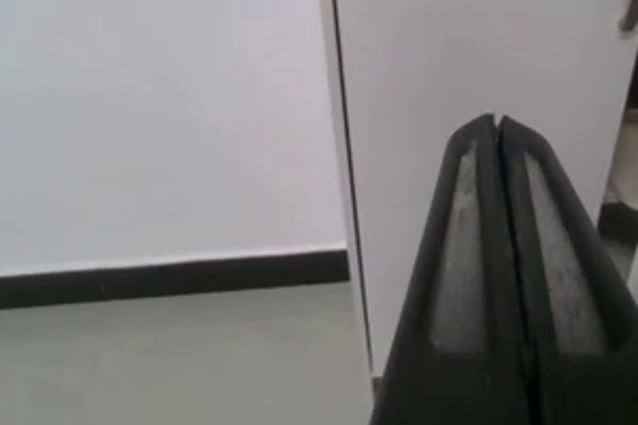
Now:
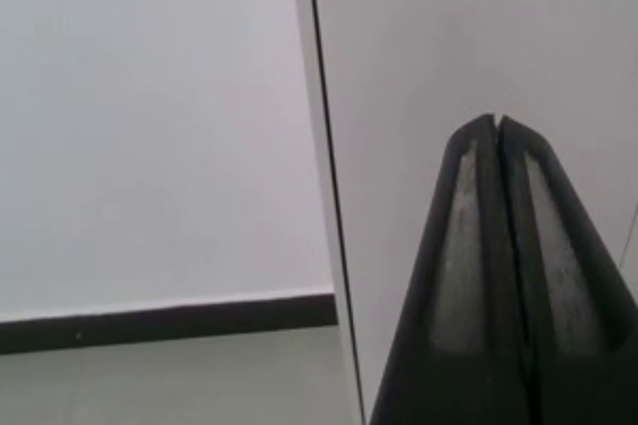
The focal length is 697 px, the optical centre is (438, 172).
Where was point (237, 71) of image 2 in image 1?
[255, 31]
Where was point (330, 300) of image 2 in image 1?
[343, 258]
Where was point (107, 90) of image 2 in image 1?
[137, 49]
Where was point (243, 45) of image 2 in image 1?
[261, 7]
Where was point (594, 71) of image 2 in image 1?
[574, 9]
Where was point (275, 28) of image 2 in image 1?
out of view
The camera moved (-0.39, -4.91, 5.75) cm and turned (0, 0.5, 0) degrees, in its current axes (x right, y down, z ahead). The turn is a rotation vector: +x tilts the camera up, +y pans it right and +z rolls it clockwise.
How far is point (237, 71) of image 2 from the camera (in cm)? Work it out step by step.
Match in image 1: (255, 31)
Lens distortion: small
Without the rotation = (255, 31) rotated by (0, -0.5, 0) degrees = (248, 31)
Shift in y = 31 - 71 = -40 px
Pixels from centre = 31 - 172 = -141 px
Depth = (focal length × move down - pixels from centre × move ahead) / shift = (697 × (-4.91) - (-141) × 5.75) / (-40) = (-3422.27 - (-810.75)) / (-40) = -2611.52 / (-40) = 65.3 cm
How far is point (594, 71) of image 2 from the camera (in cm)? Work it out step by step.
Match in image 1: (574, 9)
Lens distortion: small
Without the rotation = (574, 9) rotated by (0, -0.5, 0) degrees = (568, 9)
Shift in y = 9 - 71 = -62 px
Pixels from centre = 9 - 172 = -163 px
Depth = (focal length × move down - pixels from centre × move ahead) / shift = (697 × (-4.91) - (-163) × 5.75) / (-62) = (-3422.27 - (-937.25)) / (-62) = -2485.02 / (-62) = 40.1 cm
